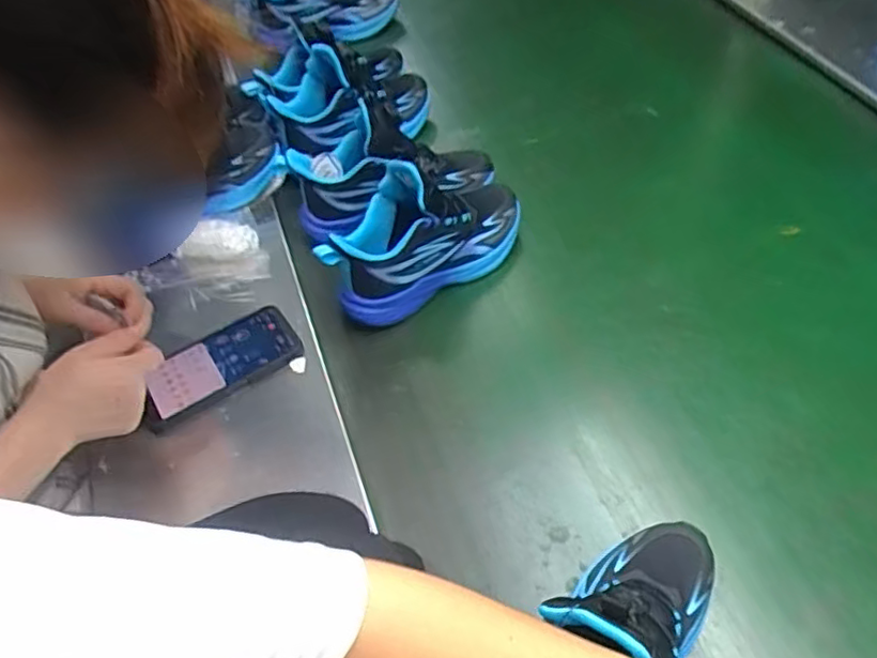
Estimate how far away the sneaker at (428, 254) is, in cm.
71.9
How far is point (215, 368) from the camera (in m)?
0.66
